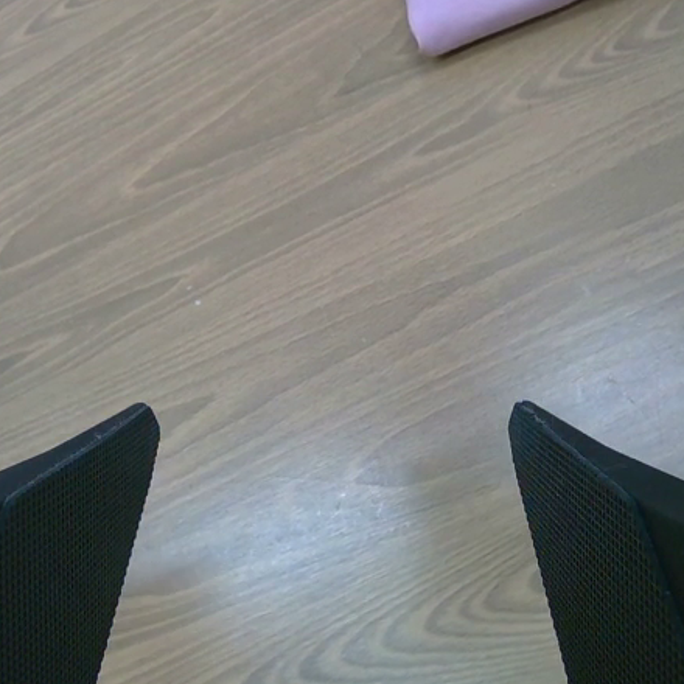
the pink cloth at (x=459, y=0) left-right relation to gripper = Right
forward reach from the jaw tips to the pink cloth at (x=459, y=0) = 24.1 centimeters
